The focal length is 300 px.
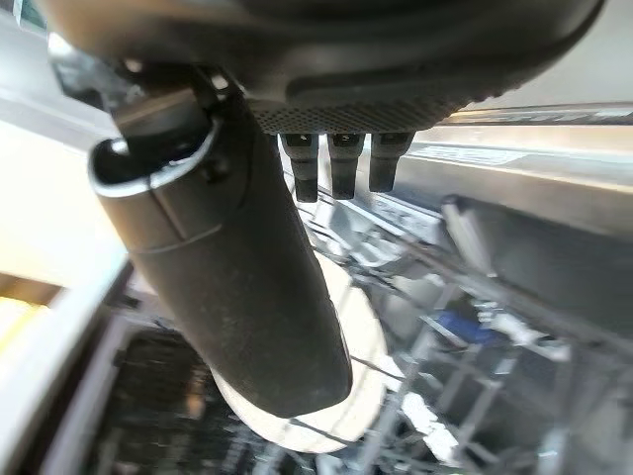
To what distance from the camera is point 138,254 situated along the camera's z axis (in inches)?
2.26

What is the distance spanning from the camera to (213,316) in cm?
6.7

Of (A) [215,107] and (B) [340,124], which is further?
(B) [340,124]

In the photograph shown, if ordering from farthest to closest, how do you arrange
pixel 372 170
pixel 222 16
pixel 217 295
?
pixel 372 170
pixel 217 295
pixel 222 16

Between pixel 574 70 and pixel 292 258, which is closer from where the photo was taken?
pixel 292 258

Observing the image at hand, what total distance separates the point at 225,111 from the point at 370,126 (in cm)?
3.8

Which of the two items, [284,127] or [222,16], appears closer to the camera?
[222,16]

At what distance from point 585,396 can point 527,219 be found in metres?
0.122

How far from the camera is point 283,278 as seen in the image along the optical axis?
0.067 m

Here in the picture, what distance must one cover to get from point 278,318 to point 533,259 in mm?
202

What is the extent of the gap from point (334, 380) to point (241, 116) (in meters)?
0.082

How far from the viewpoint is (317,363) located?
0.087 meters

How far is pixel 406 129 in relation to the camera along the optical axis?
0.243 ft

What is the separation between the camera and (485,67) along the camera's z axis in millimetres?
49

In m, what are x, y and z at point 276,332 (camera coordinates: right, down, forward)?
(-0.010, 0.021, 0.074)

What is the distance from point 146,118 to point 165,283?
31 millimetres

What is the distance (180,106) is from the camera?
4.6 centimetres

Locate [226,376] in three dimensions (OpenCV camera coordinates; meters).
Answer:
(-0.025, 0.036, 0.084)

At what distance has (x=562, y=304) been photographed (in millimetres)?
195

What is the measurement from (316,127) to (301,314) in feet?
0.157

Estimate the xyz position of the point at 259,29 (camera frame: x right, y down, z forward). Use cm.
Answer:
(-0.8, -3.1, 4.2)

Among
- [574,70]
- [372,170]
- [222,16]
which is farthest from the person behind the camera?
[574,70]

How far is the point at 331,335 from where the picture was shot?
8.8 cm
